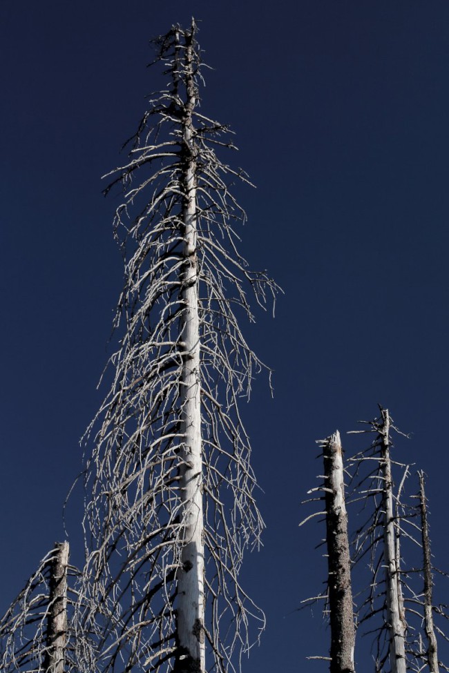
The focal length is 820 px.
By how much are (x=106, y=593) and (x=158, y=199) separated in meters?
4.68

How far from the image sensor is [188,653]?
7863 mm

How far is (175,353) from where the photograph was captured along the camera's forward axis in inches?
357

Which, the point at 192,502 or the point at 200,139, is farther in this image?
the point at 200,139

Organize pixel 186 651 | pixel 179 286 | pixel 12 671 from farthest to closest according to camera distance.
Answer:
pixel 12 671 → pixel 179 286 → pixel 186 651

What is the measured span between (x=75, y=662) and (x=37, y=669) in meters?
0.64

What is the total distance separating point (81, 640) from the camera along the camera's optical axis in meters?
8.40

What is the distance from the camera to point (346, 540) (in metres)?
12.9

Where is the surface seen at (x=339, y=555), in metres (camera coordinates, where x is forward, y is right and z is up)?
(12.78, 1.79, -3.41)

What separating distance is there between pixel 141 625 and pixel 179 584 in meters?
0.53

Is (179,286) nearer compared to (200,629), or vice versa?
(200,629)

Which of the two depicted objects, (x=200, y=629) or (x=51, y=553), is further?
(x=51, y=553)

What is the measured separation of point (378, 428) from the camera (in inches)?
712

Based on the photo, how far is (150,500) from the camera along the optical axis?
27.8ft

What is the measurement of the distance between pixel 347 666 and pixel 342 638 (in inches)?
15.8

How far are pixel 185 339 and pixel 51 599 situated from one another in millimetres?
6483

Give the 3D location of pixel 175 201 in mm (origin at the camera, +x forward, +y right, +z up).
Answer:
(10445, -620, 1715)

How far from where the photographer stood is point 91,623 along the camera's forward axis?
302 inches

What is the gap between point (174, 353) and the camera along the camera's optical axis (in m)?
9.05

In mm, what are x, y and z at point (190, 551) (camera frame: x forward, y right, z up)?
(8352, -348, -2187)

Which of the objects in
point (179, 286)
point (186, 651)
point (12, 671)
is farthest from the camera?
point (12, 671)

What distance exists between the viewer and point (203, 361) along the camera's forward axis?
941 centimetres

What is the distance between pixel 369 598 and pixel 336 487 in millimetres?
5545
